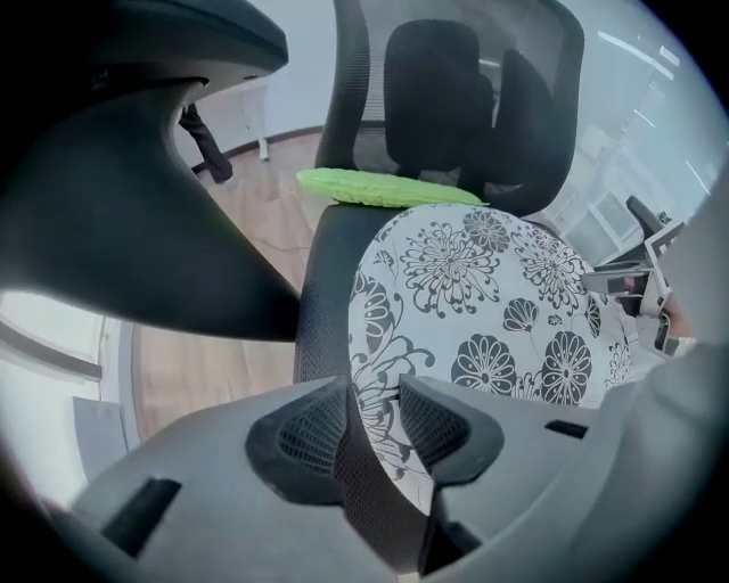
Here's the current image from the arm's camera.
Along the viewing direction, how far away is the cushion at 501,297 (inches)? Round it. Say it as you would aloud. Six inches
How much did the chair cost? The photo doesn't show what the chair cost, so I can't tell.
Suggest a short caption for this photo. Gripper above an office chair
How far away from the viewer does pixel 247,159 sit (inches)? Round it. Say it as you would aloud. Forty-seven inches
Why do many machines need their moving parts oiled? Oil cuts friction between the parts, so they wear less and run cooler.
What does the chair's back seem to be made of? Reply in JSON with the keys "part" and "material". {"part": "chair back", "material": "mesh with a plastic frame"}
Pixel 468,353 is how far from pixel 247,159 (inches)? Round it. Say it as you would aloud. Eighty-three inches
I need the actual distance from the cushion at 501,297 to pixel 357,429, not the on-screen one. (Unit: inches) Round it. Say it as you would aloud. Seven inches
